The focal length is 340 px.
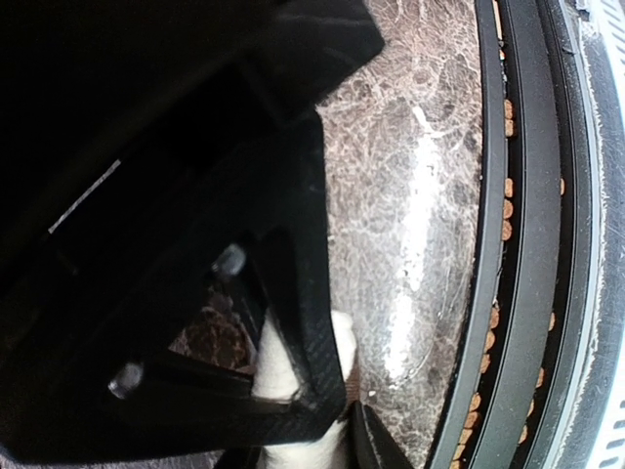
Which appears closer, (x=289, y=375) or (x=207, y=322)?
(x=289, y=375)

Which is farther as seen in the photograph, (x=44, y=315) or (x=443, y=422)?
(x=443, y=422)

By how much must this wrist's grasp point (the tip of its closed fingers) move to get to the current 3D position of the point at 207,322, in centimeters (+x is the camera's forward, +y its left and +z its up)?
(1.8, 3.5, 2.2)

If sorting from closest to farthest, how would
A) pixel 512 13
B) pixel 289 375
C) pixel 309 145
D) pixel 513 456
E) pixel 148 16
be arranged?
pixel 148 16 → pixel 309 145 → pixel 289 375 → pixel 513 456 → pixel 512 13

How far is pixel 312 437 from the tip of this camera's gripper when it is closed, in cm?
1.5

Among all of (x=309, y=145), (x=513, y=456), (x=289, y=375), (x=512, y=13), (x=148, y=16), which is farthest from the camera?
(x=512, y=13)

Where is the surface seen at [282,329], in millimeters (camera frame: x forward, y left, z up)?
(64, 4, -18)

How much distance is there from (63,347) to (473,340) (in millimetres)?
118

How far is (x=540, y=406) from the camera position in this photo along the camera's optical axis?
102 mm

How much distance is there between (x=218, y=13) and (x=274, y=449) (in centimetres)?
8.8

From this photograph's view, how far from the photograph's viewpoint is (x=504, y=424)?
100mm

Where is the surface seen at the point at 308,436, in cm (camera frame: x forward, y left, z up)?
(7.5, -0.1, -5.1)

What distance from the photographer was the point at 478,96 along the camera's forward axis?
11.6 centimetres

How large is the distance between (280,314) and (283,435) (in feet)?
0.11

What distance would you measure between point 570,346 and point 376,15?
0.529 feet

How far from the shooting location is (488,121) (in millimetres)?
114

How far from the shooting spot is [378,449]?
0.06m

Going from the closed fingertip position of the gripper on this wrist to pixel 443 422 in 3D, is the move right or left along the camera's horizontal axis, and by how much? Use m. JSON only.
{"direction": "right", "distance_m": 0.049}

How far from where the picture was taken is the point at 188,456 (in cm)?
10.3

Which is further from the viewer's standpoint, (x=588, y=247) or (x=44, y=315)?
(x=588, y=247)

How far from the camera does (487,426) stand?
101 mm

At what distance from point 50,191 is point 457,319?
0.12 metres

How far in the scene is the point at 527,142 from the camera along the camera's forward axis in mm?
112

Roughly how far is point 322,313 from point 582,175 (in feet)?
0.43

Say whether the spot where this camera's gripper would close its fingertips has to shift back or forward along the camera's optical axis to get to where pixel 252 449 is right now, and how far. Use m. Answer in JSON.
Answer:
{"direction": "back", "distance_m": 0.028}

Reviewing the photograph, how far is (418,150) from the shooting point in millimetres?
114

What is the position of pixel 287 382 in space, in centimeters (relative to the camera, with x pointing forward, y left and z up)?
(7.3, 0.4, -3.4)
